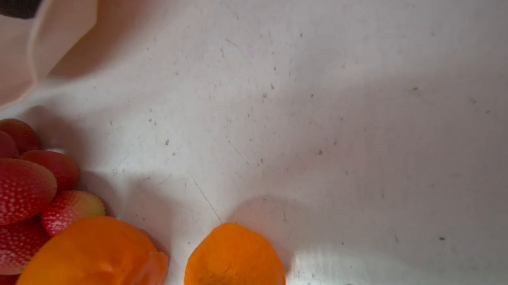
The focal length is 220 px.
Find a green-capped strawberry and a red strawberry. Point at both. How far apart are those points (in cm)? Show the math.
Green-capped strawberry: pixel (6, 247), depth ≈ 14.0 cm
Red strawberry: pixel (10, 186), depth ≈ 12.7 cm
Difference across the image ≈ 4.1 cm
Depth difference = 14.0 - 12.7 = 1.3 cm
Distance = √(difference across the image² + depth difference²) = √(4.1² + 1.3²) = 4.3 cm
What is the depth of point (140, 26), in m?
0.146
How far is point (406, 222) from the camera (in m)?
0.111
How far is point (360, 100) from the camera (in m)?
0.112
